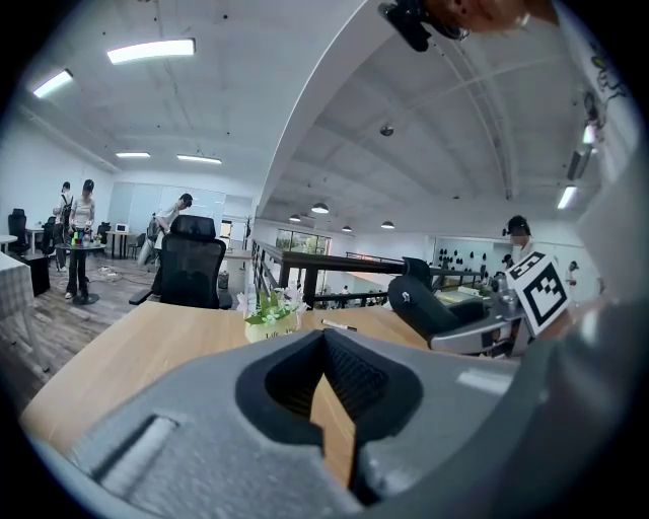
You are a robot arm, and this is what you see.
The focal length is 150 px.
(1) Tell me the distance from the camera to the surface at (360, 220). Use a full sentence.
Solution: The picture puts the surface at (360, 220) at a depth of 6.68 meters.
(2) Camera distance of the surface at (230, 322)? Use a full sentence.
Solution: The surface at (230, 322) is at a depth of 0.47 meters.
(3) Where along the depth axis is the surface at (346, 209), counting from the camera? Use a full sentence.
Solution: The surface at (346, 209) appears at a camera distance of 6.48 meters.
